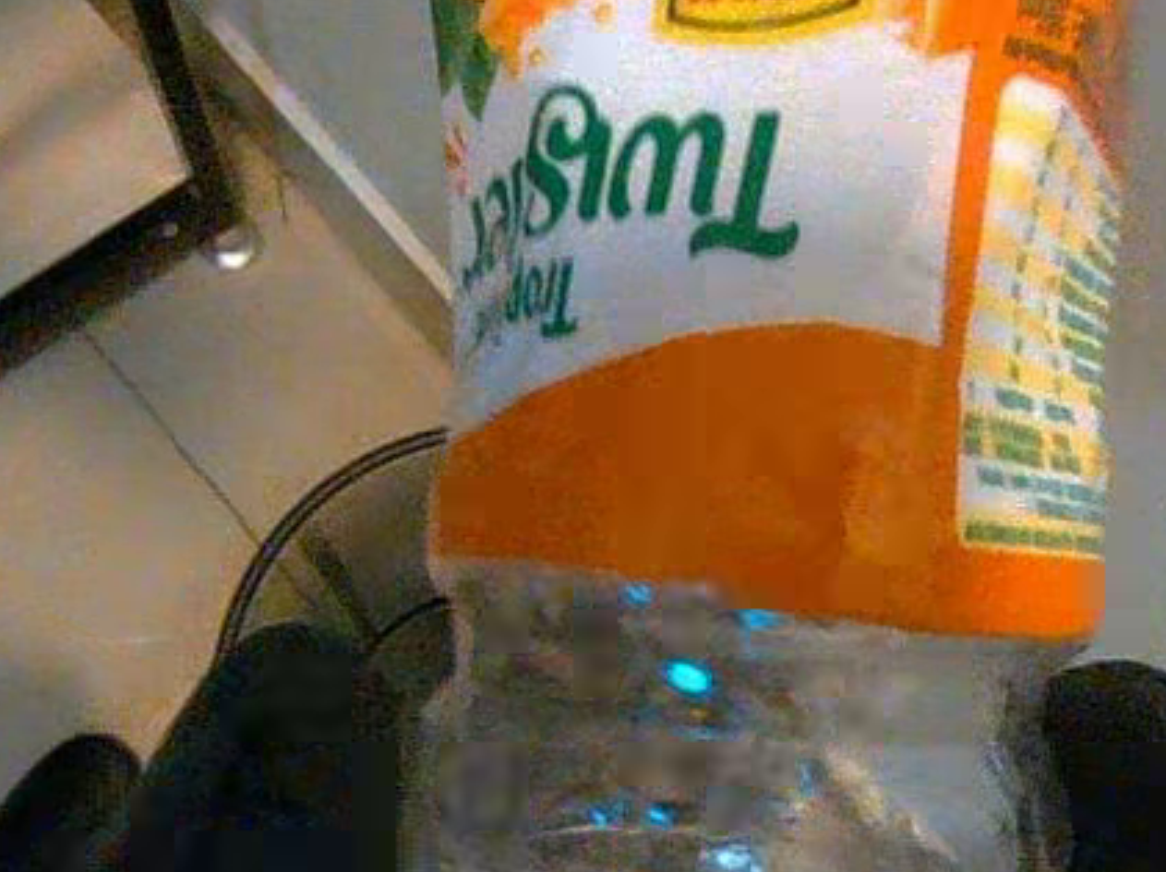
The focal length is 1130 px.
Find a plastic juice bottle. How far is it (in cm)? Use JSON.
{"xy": [768, 505], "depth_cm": 7.0}
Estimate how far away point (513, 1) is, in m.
0.077
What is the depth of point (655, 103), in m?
0.072
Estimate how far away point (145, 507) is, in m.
0.678
